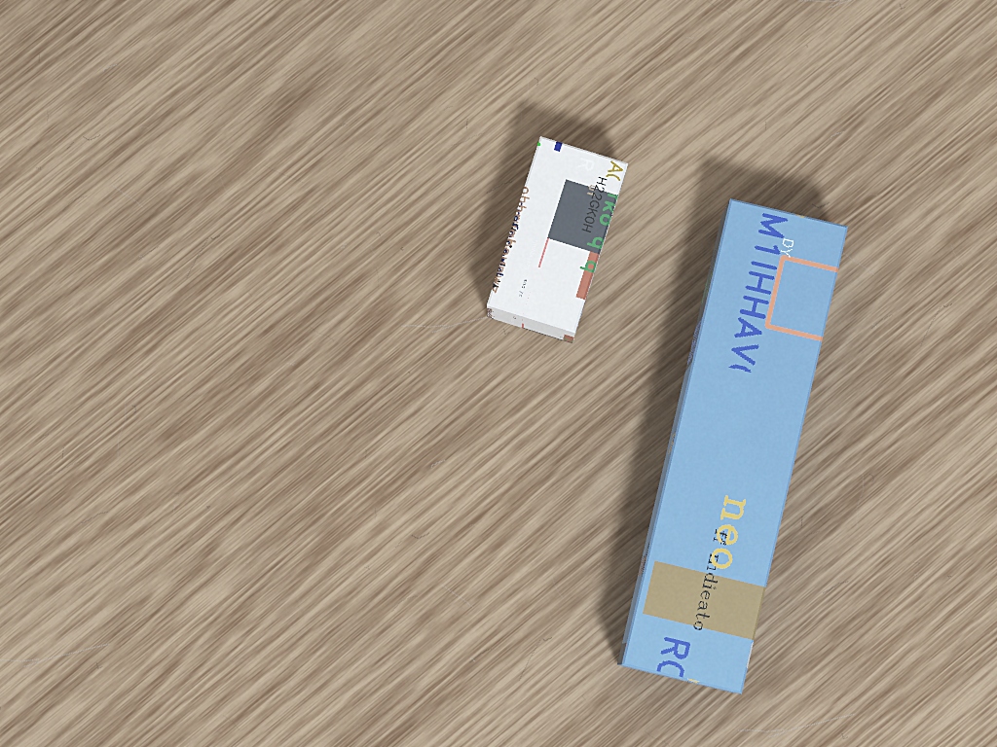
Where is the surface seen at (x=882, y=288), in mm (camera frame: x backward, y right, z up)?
(-999, 145, 32)

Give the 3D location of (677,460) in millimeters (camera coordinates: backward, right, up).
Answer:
(-953, 64, -31)

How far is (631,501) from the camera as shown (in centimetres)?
99.0

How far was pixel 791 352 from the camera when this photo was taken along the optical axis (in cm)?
95.8

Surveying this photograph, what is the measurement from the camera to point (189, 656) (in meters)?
0.984

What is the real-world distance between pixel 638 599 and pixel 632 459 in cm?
6.6

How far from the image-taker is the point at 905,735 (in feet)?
3.218

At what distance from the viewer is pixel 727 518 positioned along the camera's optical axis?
95.1 cm

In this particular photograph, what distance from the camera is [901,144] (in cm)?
100.5

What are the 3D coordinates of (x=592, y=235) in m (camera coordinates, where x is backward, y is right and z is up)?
(-0.967, 0.034, 0.050)

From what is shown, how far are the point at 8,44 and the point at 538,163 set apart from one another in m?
0.211

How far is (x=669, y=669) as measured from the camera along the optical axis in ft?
3.101

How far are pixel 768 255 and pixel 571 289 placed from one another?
0.239ft

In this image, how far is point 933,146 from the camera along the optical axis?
3.298 ft

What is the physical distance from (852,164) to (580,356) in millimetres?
127

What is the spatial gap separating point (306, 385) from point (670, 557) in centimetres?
15.4

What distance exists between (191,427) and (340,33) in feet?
0.528

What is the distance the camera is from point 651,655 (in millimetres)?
946
